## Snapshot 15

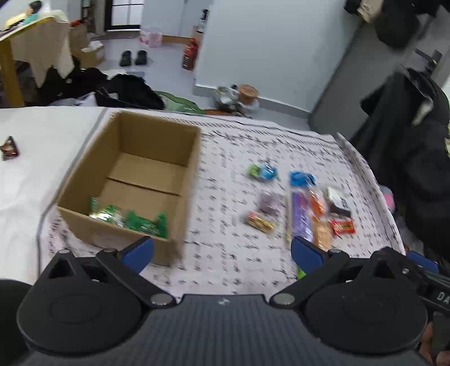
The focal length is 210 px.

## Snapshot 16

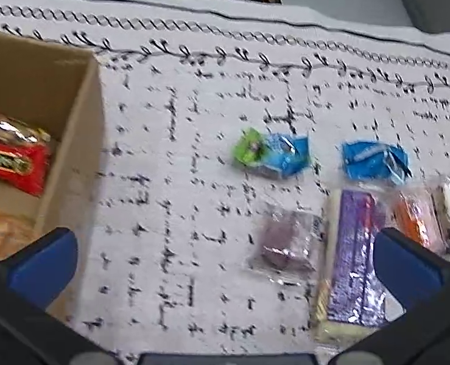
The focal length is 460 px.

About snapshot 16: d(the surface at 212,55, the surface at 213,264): 0.192 meters
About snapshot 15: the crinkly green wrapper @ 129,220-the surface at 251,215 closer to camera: the crinkly green wrapper @ 129,220
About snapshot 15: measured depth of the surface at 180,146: 0.361 meters
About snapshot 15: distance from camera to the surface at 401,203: 0.421 meters
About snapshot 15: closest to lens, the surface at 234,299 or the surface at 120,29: the surface at 234,299
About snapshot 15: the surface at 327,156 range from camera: 0.508 meters
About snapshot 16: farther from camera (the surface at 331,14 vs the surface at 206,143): the surface at 331,14
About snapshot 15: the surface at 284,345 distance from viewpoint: 0.040 meters
